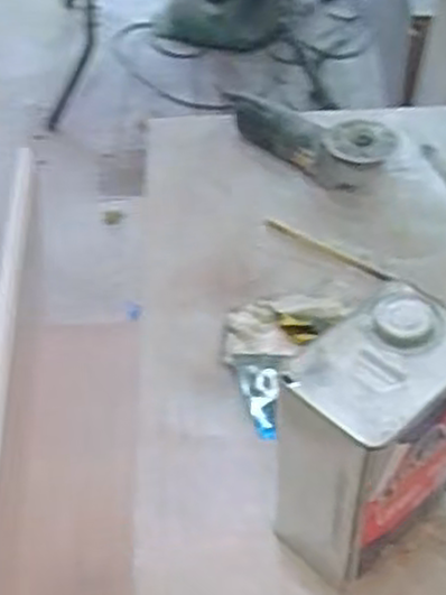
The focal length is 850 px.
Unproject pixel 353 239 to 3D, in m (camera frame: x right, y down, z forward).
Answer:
(0.173, -0.076, 1.121)

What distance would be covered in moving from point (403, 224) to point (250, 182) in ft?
0.825

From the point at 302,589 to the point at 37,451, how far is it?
876 millimetres

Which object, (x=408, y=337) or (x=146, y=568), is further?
(x=146, y=568)

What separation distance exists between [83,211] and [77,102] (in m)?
0.402

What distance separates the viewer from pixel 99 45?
7.246ft

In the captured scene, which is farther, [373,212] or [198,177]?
[198,177]

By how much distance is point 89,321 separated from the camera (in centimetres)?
177.9

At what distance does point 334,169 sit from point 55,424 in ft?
2.475

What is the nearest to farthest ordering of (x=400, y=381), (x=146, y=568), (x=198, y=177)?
(x=400, y=381) → (x=146, y=568) → (x=198, y=177)

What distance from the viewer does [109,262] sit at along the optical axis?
1.883 metres

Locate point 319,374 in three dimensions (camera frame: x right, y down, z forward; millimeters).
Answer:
(74, 60, 644)

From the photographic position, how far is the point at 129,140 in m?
2.238

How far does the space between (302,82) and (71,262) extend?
847 millimetres

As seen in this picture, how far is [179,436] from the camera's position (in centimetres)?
88.6

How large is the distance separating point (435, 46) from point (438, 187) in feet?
2.433

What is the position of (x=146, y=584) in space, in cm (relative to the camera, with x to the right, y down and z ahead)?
(-7.1, 26.5, 77.1)

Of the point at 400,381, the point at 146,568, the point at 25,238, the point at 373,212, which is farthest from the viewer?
the point at 25,238

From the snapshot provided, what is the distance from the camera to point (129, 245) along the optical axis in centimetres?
190.2

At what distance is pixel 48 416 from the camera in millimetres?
1579

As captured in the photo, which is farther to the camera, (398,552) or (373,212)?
(373,212)

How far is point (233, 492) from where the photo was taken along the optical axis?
0.844 m

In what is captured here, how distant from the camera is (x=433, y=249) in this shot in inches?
42.20
